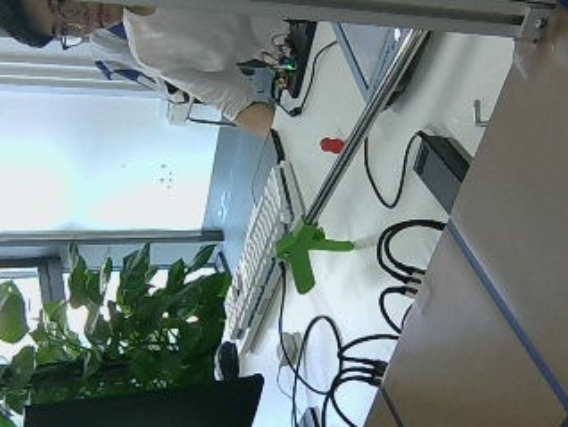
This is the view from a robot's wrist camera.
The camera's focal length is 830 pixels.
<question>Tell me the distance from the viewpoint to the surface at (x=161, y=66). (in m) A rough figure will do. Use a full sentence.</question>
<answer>The surface at (x=161, y=66) sits 1.7 metres from the camera.</answer>
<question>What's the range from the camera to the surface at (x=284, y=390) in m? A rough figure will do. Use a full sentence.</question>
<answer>The image puts the surface at (x=284, y=390) at a depth of 1.4 metres.</answer>
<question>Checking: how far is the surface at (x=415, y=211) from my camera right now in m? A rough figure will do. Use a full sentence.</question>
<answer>In camera coordinates, the surface at (x=415, y=211) has a depth of 1.0 metres.</answer>
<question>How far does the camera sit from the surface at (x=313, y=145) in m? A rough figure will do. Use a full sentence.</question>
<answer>The image puts the surface at (x=313, y=145) at a depth of 1.3 metres.</answer>
